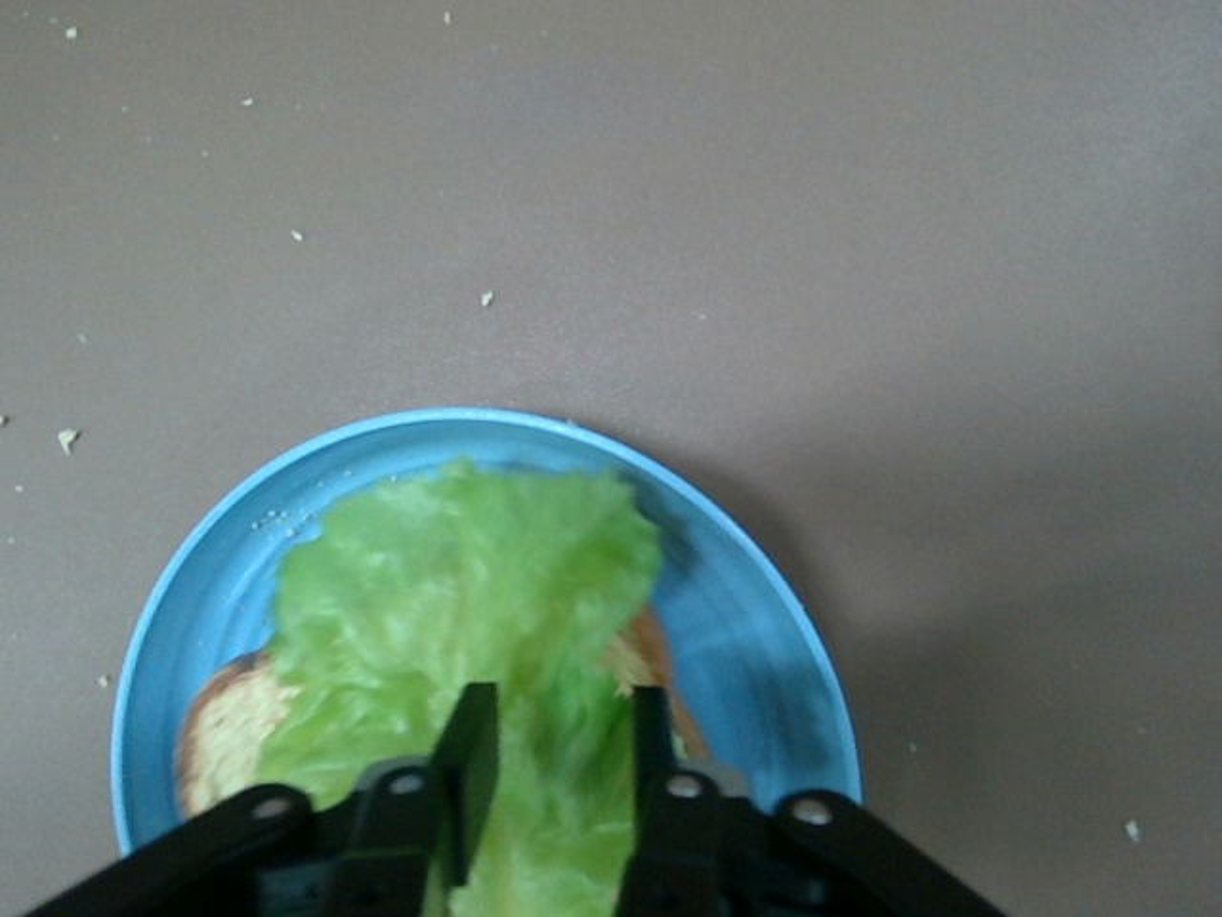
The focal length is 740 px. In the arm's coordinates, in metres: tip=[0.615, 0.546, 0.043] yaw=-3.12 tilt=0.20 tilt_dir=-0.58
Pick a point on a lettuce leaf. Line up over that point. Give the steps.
Lettuce leaf: at (464, 574)
Where the gripper would land: (567, 730)
Offset right in the image: about -0.020 m
Offset up in the image: about 0.035 m
Image right, in the arm's axes = (cos(yaw), sin(yaw)) = (cos(-3.12), sin(-3.12)) = (-1.000, -0.022)
Image up, in the arm's axes = (-sin(yaw), cos(yaw)) = (0.022, -1.000)
Move = offset right * image right + offset up * image up = -0.020 * (-1.000, -0.022) + 0.035 * (0.022, -1.000) = (0.021, -0.035) m
Target = tip + move = (0.615, 0.546) + (0.021, -0.035) = (0.636, 0.511) m
Length of the move = sqrt(0.021^2 + (-0.035)^2) = 0.041 m
Lined up before the move (within 0.02 m)? 0.041 >= 0.02, so no
